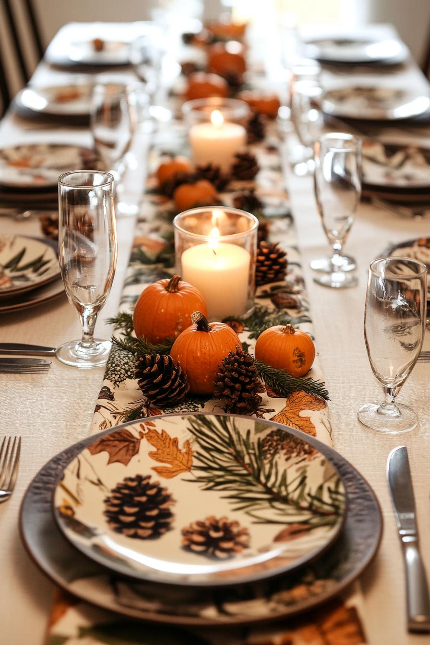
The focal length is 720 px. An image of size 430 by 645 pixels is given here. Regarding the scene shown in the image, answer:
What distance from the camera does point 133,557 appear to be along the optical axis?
0.56 m

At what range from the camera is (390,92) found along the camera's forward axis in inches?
82.4

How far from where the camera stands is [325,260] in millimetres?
1219

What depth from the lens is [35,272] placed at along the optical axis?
42.6 inches

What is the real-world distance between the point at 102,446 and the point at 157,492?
74 millimetres

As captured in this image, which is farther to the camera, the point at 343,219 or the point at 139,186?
the point at 139,186

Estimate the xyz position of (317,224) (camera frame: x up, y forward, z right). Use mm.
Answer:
(188, 1368, 196)

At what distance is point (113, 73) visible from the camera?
241 cm

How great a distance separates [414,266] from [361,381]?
18 cm

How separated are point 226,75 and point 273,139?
1.50 feet

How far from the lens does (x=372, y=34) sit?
9.43 feet

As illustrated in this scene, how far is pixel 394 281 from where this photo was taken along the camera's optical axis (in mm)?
736

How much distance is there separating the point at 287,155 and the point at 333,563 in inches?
51.9

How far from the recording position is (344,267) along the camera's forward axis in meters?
1.19

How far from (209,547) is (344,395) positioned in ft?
1.08

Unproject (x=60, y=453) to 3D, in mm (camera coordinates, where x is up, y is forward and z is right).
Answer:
(-123, 671, -145)

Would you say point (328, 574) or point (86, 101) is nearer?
point (328, 574)

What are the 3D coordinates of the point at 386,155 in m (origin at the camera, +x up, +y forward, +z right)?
(0.37, 1.60, 0.38)

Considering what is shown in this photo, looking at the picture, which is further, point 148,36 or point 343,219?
point 148,36

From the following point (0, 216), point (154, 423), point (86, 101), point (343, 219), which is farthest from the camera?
point (86, 101)

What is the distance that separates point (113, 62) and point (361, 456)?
2.06 m

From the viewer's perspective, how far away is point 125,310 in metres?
1.03

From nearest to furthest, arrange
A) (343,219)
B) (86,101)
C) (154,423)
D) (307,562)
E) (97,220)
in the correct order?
(307,562) → (154,423) → (97,220) → (343,219) → (86,101)
